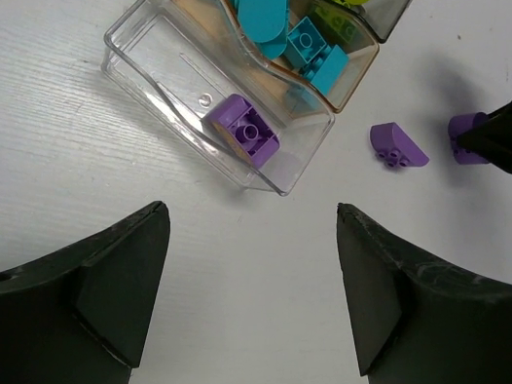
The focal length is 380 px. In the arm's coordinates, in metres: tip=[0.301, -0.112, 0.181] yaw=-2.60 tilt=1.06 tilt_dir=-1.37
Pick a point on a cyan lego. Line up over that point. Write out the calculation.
Cyan lego: pixel (306, 42)
Where the gripper would land: (147, 206)
Offset right in the picture ≈ 0.132 m
Offset up in the picture ≈ 0.147 m
Picture right, in the arm's axes = (cos(yaw), sin(yaw)) = (cos(-2.60), sin(-2.60)) = (-0.857, -0.516)
Picture up, in the arm's axes = (-sin(yaw), cos(yaw)) = (0.516, -0.857)
Move = offset right * picture right + offset up * picture up = 0.132 * (-0.857, -0.516) + 0.147 * (0.516, -0.857) = (-0.037, -0.194) m
New position = tip + move = (0.301, -0.112) + (-0.037, -0.194) = (0.264, -0.306) m
Length of the move = sqrt((-0.037)^2 + (-0.194)^2) = 0.197 m
Lined up before moving (within 0.02 m)? 0.197 >= 0.02, so no
